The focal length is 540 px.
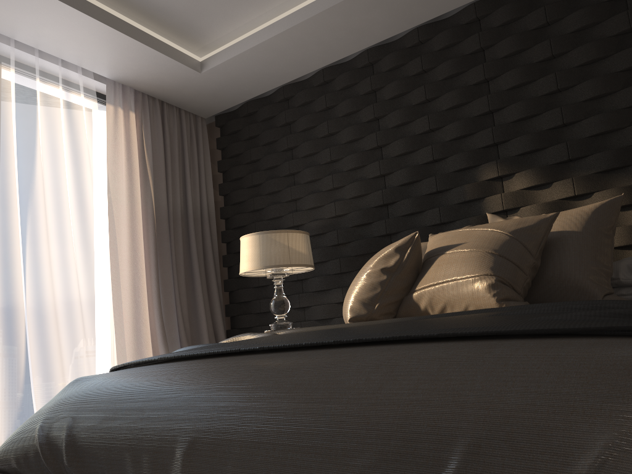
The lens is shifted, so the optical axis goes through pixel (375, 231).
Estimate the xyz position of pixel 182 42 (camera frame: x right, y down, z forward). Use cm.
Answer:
(-134, -131, 377)

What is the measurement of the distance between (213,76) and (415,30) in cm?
149

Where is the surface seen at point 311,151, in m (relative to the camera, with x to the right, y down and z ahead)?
(-0.47, -0.58, 3.95)

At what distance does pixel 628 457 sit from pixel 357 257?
9.88ft

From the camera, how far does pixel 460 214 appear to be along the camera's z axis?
10.7 ft

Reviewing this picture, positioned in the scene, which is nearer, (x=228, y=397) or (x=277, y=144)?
(x=228, y=397)

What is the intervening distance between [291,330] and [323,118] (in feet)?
7.17

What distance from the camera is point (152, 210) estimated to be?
389 centimetres

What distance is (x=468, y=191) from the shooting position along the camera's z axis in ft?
10.5

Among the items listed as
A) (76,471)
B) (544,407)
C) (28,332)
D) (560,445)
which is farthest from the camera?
(28,332)

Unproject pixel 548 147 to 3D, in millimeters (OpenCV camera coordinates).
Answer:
(950, -461, 2987)

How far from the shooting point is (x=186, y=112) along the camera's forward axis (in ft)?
14.8

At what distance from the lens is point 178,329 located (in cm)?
392

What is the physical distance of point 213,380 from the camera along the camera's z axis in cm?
126

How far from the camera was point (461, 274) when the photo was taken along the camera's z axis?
205 centimetres

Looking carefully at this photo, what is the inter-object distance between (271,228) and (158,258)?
84 centimetres

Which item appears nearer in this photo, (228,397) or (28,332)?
(228,397)

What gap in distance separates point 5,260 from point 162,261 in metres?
1.06

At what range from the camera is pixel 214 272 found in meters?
4.34

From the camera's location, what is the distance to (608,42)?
9.33ft

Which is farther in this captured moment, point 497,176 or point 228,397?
point 497,176

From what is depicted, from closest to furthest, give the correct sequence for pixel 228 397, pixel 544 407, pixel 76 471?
pixel 544 407, pixel 228 397, pixel 76 471

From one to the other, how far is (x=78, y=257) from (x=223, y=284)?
1249 mm
